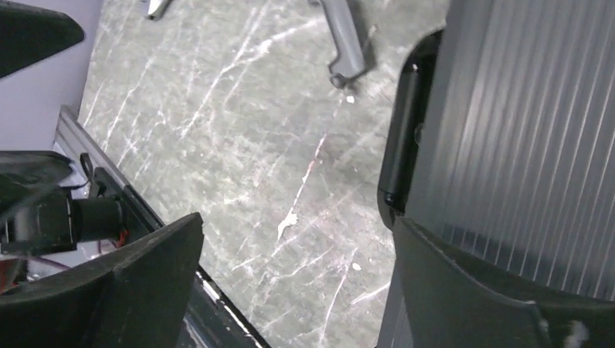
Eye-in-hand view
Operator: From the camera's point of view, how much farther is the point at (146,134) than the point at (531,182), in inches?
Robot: By about 14.6 in.
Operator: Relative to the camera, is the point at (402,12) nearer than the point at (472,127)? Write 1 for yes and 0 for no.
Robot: 0
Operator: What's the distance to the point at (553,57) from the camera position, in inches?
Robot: 5.6 in.
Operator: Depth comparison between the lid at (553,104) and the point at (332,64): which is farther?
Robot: The point at (332,64) is further.
